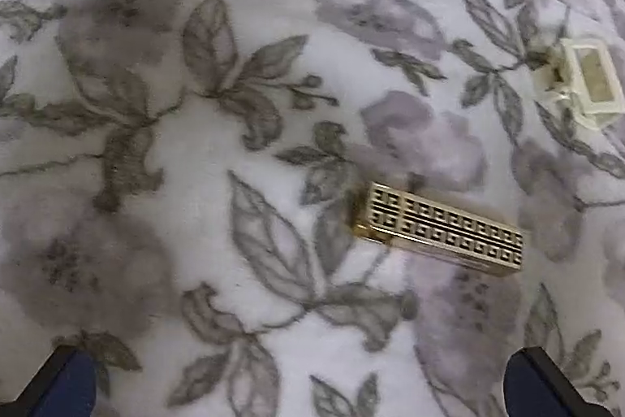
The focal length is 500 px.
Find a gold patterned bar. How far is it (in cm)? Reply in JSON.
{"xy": [438, 230], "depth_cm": 20.6}
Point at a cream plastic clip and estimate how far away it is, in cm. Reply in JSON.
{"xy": [584, 82], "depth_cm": 25.1}
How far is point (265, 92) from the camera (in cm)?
22.3
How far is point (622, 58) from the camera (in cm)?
28.5
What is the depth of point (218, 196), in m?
0.205
